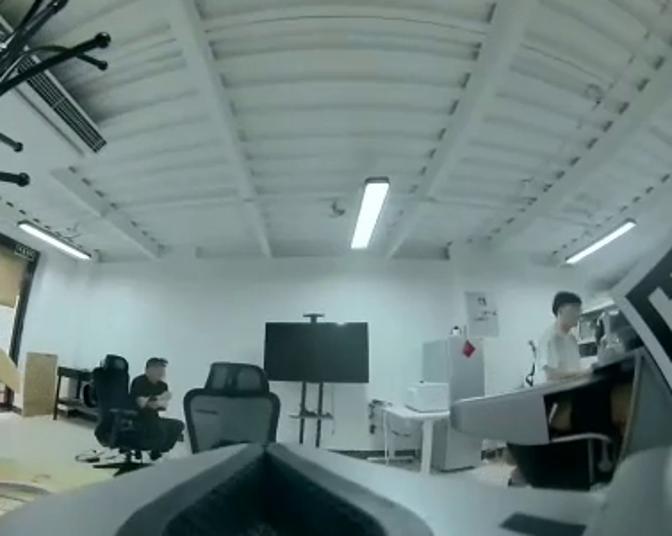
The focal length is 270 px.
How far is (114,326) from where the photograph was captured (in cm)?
512.2

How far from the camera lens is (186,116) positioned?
2.538 meters

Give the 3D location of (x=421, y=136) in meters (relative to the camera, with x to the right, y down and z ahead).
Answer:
(1.047, -1.557, 3.186)

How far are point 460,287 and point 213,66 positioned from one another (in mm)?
5844

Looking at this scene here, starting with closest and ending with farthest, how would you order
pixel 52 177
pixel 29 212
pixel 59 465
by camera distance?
pixel 59 465
pixel 52 177
pixel 29 212

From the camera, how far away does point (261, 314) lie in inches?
217.15

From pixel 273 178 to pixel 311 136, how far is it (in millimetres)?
938

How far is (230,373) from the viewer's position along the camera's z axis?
1.528 metres

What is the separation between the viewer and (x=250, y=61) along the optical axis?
2106 millimetres

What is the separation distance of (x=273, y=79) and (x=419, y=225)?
3.812 m

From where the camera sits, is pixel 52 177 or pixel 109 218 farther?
pixel 109 218

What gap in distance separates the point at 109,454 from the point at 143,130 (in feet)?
15.832

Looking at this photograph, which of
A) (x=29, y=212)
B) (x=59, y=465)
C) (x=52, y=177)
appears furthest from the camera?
(x=29, y=212)

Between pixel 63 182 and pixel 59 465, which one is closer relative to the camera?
pixel 59 465

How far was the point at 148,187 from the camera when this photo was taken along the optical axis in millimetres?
3607

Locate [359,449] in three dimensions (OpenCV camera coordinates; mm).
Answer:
(581, 3409, 4604)

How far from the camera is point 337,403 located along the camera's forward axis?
486.0 cm

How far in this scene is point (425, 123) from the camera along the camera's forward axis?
9.864 ft

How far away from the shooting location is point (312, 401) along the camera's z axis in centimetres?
473.8

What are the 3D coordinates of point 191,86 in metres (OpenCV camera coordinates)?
(-1.295, -1.836, 2.202)

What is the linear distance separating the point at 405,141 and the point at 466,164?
41.73 inches

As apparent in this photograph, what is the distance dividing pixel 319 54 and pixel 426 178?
89.30 inches

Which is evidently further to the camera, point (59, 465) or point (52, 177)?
point (52, 177)
